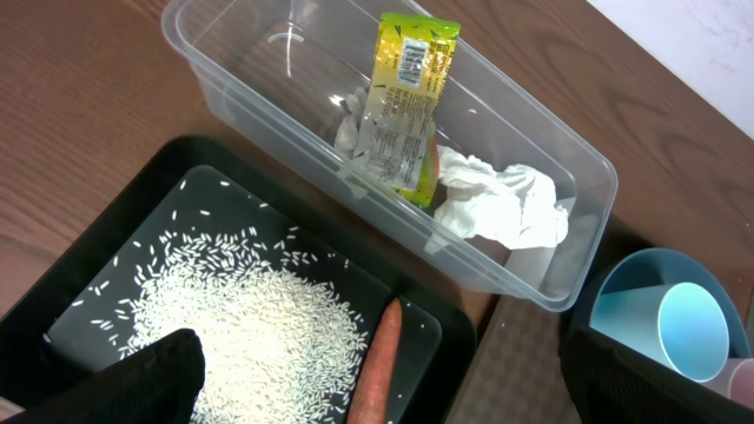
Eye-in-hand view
How far and in which direction is the light blue cup from the gripper's fingertips? Give it as x, y, z in cm using camera axes x right, y down, z forward. (21.3, 5.7, 19.6)
In cm, what are the coordinates of the white tissue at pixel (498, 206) in a camera-aligned frame (x right, y down, z forward) whose origin is the gripper's fingertip point? (9.6, -3.8, 21.1)
Along the camera axes (x right, y down, z forward), how far is the orange carrot from the camera in each direction? Give signed values in cm. (-0.4, 12.2, 28.6)
